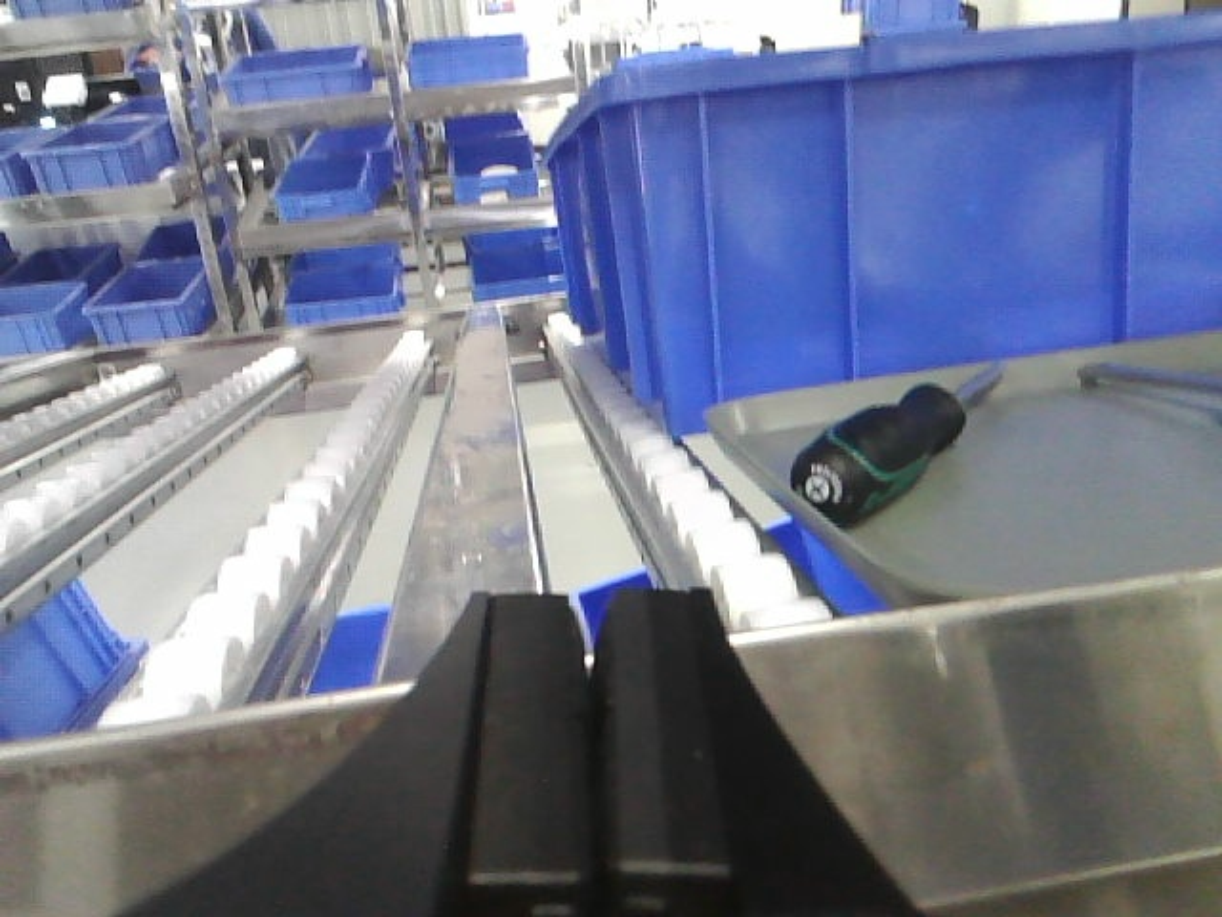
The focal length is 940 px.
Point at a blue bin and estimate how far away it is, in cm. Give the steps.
Position in the image: (787, 220)
Edges: (877, 42), (923, 368)
Span in the image = sqrt((923 - 877)^2 + (368 - 42)^2) = 329 px
Physical span: about 15.1 cm
Depth = focal length * physical span / span in the image = 940 * 15.1 / 329 = 43.1 cm
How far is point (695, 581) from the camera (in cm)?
32.1
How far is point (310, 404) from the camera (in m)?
1.08
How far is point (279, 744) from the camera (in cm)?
18.3
